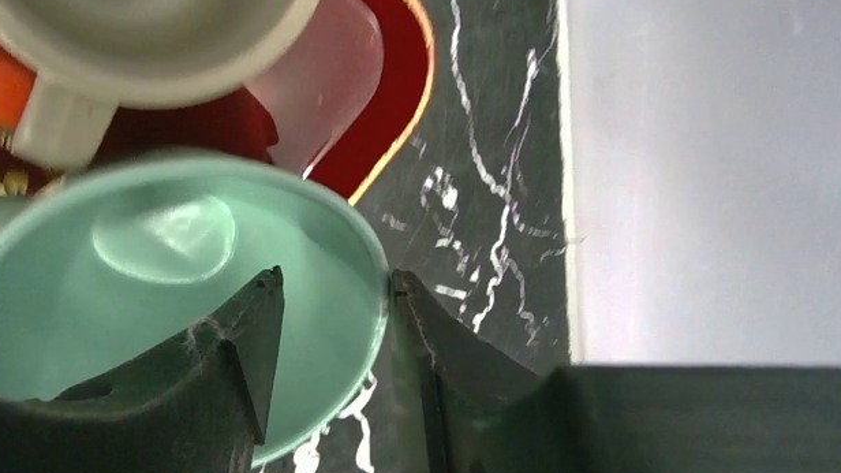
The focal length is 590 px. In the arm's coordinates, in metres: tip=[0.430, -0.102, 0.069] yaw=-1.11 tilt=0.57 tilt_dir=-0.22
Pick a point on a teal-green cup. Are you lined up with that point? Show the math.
Teal-green cup: pixel (109, 260)
Spot straight below the gripper: (317, 262)
Error right in the picture ≈ -0.051 m
Error up in the picture ≈ 0.004 m
Picture right, in the arm's axes = (cos(yaw), sin(yaw)) = (cos(-1.11), sin(-1.11)) = (0.445, -0.896)
Picture up, in the arm's axes = (-sin(yaw), cos(yaw)) = (0.896, 0.445)
Move = error right * picture right + error up * picture up = -0.051 * (0.445, -0.896) + 0.004 * (0.896, 0.445) = (-0.019, 0.047) m
Goal = tip + move = (0.430, -0.102) + (-0.019, 0.047) = (0.411, -0.055) m
Distance to move = sqrt((-0.019)^2 + 0.047^2) = 0.051 m
Lined up (within 0.02 m)? 0.051 >= 0.02, so no
